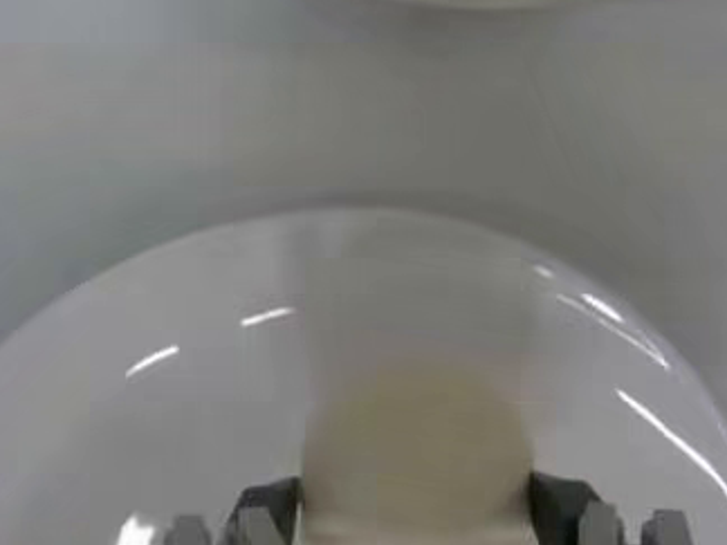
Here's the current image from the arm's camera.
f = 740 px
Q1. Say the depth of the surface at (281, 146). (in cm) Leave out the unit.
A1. 26.1

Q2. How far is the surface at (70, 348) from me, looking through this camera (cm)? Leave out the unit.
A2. 22.3

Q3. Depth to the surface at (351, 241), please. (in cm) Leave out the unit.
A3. 23.7

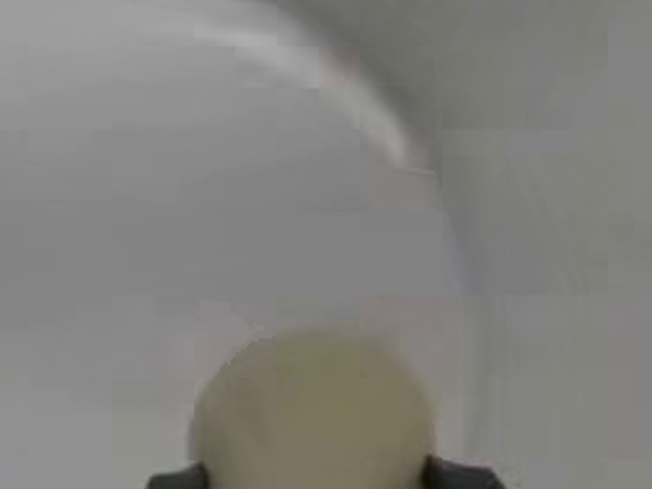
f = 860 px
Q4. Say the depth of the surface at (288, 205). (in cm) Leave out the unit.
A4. 36.1

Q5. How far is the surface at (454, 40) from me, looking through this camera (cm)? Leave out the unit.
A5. 39.1

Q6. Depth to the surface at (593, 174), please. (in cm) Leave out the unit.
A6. 40.8

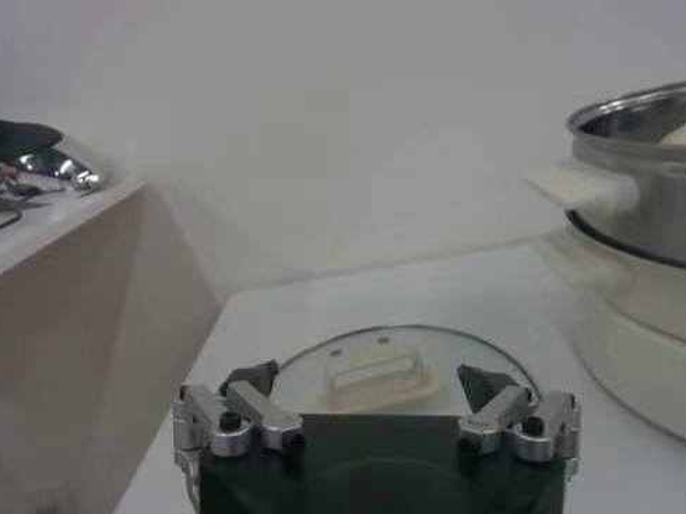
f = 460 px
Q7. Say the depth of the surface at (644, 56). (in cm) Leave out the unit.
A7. 57.4

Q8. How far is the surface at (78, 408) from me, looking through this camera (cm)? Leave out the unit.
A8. 84.2

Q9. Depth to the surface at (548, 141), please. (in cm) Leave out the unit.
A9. 62.3

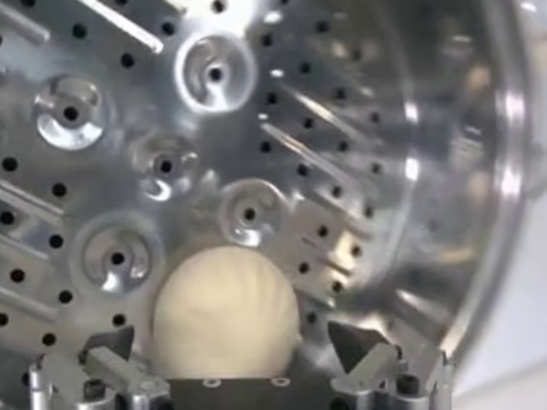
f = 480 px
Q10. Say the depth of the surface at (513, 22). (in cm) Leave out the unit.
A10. 21.1

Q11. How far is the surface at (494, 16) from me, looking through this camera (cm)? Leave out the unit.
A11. 21.1

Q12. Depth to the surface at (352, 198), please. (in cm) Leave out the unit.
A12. 27.3

